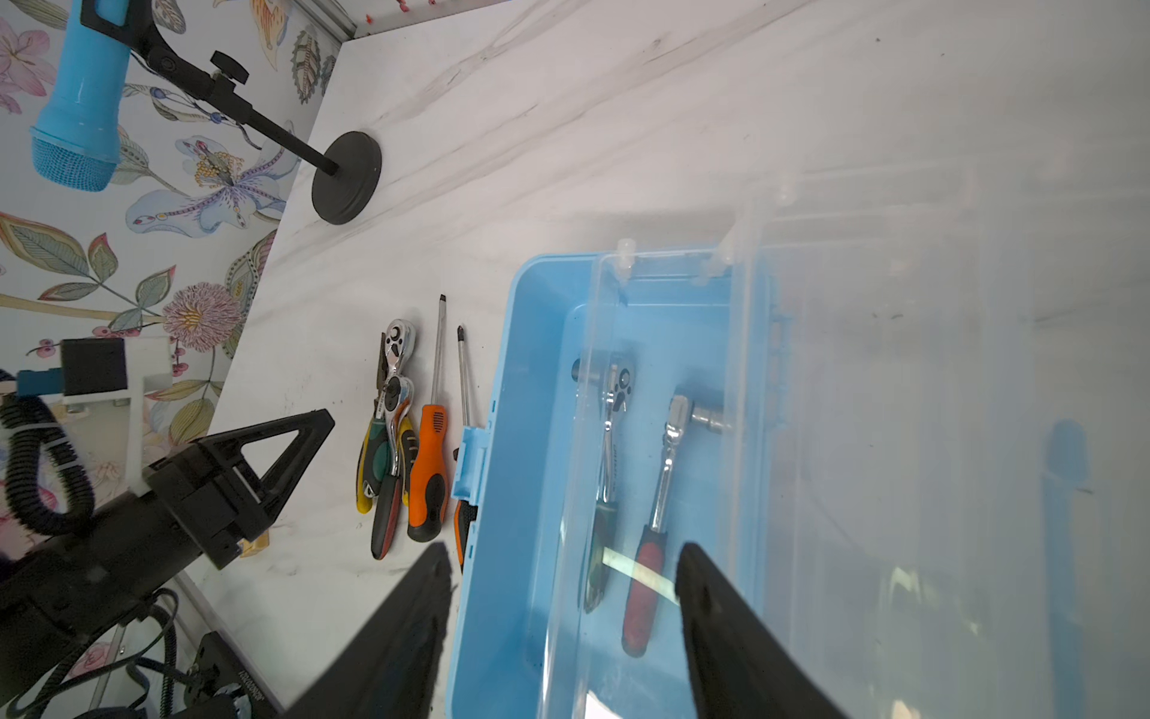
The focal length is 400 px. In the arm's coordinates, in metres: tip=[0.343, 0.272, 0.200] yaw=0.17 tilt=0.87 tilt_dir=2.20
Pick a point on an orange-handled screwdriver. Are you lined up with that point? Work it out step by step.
Orange-handled screwdriver: pixel (429, 473)
Spot straight below the gripper: (692, 505)
Offset right in the picture ≈ -0.200 m
Offset up in the picture ≈ 0.019 m
Picture right, in the arm's axes = (cos(yaw), sin(yaw)) = (cos(0.17), sin(0.17)) = (0.986, 0.169)
Picture up, in the arm's axes = (-sin(yaw), cos(yaw)) = (-0.169, 0.986)
Move = offset right · picture right + offset up · picture up = -0.200 · (0.986, 0.169) + 0.019 · (-0.169, 0.986) = (-0.200, -0.015) m
New position = tip + move = (0.343, 0.272) + (-0.200, -0.015) = (0.143, 0.257) m
Length of the move = √((-0.200)² + (-0.015)²) = 0.201 m
Lined up (within 0.02 m)? 0.201 ≥ 0.02, so no
